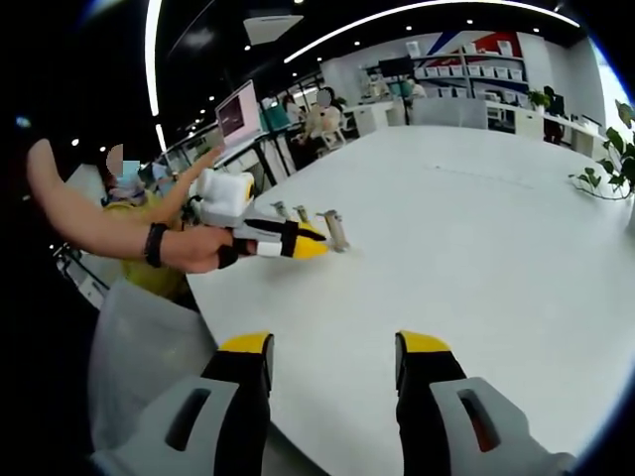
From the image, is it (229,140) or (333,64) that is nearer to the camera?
(229,140)

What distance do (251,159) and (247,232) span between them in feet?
6.387

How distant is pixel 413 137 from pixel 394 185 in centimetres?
48.2

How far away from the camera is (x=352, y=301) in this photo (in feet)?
0.793

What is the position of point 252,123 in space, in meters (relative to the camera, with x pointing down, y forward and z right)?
(-0.467, 0.694, -0.298)

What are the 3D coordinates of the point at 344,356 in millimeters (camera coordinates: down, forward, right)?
(116, 190, 17)

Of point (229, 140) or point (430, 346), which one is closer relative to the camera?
point (430, 346)

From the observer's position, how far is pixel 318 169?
695 millimetres

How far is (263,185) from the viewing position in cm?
239.9

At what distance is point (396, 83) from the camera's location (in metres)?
2.906

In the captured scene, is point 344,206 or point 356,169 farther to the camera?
point 356,169

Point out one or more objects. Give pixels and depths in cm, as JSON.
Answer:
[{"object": "pins", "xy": [336, 231], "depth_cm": 30.4}]

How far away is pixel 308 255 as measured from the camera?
28.8 cm

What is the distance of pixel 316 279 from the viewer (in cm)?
29.1

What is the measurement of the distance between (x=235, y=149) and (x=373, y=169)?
495mm

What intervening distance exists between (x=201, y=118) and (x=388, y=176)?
552.1 centimetres

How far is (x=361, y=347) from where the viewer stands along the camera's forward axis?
193 millimetres

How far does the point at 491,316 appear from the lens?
0.530 feet
